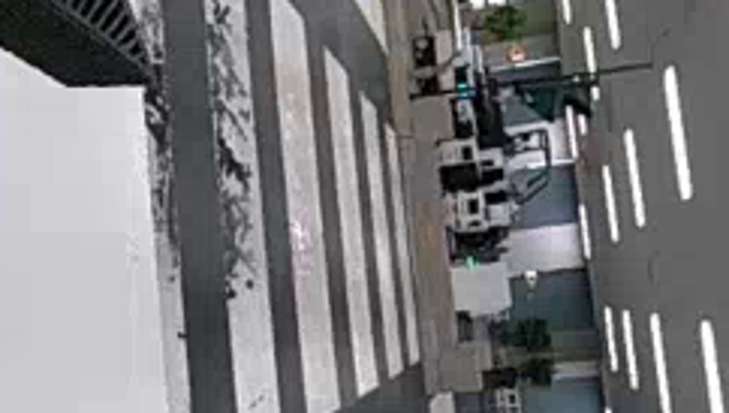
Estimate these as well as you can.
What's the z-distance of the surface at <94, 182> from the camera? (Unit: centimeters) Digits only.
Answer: 52
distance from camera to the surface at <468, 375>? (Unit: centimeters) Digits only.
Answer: 654
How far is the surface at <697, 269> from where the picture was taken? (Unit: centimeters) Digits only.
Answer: 596
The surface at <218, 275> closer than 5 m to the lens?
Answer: yes
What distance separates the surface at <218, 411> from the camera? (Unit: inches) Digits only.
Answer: 88
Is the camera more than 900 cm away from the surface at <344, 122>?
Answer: no
